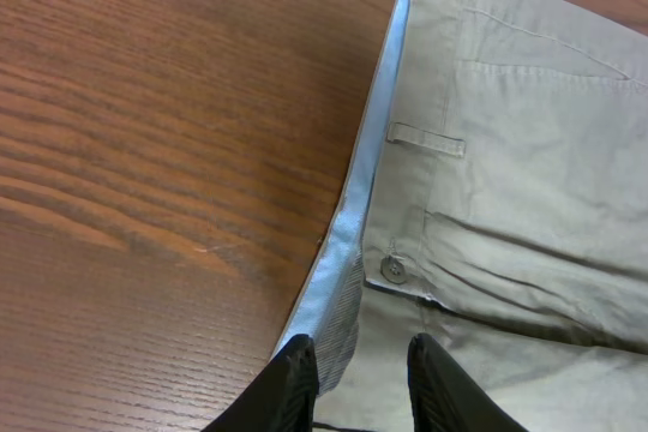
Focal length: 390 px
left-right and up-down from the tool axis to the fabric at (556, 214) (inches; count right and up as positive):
(5.2, -1.7)
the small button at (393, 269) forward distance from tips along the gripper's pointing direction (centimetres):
12.5
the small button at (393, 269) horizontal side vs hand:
right
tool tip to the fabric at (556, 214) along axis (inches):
6.6
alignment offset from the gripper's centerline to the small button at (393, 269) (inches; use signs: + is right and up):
(0.7, -2.3)
